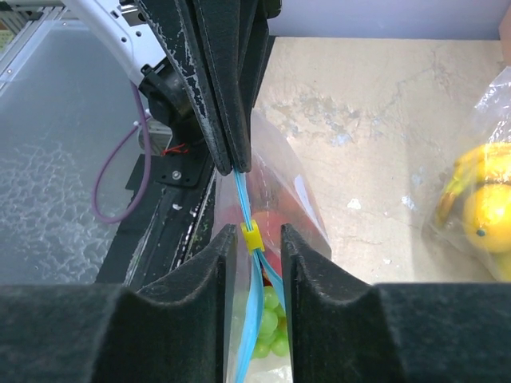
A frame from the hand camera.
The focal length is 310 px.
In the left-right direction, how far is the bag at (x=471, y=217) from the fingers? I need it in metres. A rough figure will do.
Looks like 0.21 metres right.

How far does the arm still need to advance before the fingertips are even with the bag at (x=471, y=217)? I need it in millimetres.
93 millimetres or so.

